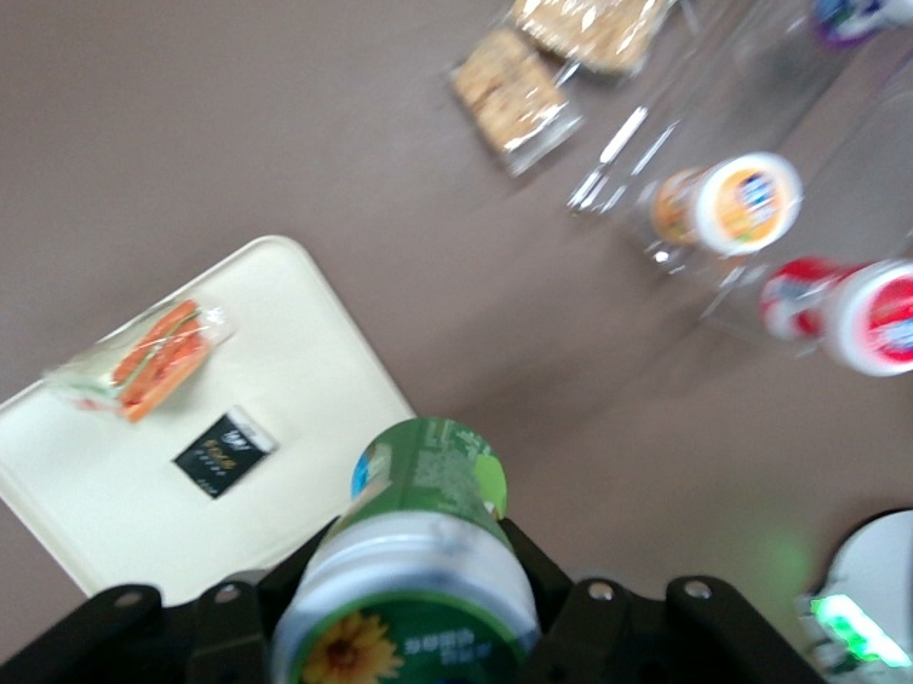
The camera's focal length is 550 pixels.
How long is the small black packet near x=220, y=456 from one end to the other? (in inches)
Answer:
3.0 inches.
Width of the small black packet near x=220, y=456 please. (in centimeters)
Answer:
5.2 centimeters.
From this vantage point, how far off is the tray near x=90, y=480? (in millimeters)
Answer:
524 millimeters.
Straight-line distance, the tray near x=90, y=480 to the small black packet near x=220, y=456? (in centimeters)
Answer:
14.7 centimeters.
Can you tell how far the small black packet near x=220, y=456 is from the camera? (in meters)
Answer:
0.493 meters.
